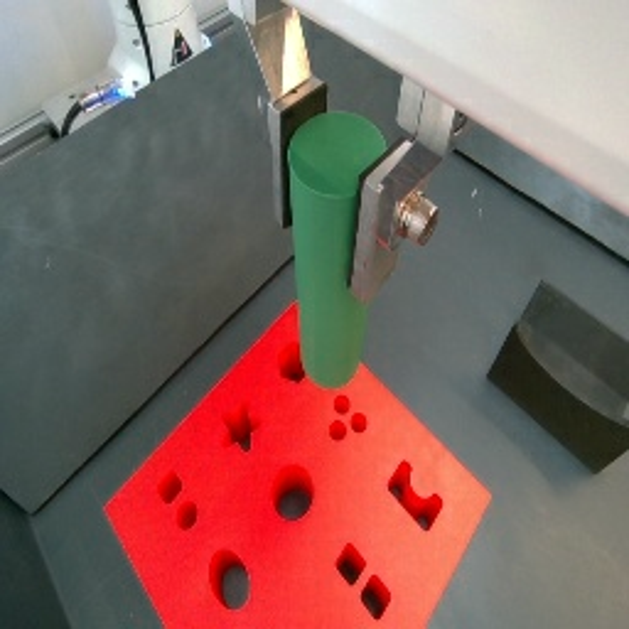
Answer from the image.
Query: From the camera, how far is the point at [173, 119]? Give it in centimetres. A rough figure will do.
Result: Depth: 40 cm.
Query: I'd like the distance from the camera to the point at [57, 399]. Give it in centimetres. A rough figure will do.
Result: Close to 36 cm.
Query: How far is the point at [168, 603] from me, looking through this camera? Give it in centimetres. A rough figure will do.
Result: Its depth is about 28 cm.
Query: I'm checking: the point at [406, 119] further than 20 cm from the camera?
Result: no
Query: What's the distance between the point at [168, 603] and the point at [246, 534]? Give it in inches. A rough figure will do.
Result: Close to 3 in.
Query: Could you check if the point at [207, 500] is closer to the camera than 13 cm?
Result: no
